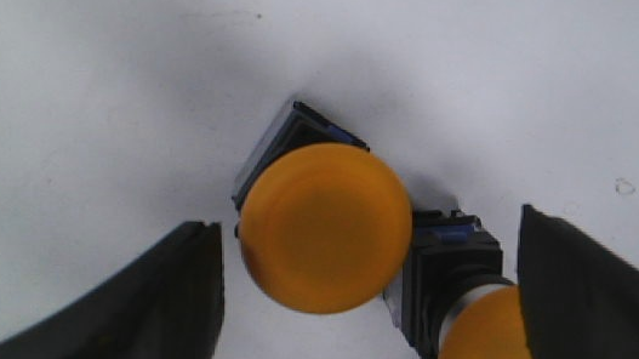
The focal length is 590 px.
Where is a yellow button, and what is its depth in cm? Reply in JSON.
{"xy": [325, 214], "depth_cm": 13.1}
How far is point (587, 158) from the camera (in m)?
0.230
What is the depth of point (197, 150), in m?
0.198
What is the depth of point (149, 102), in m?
0.193
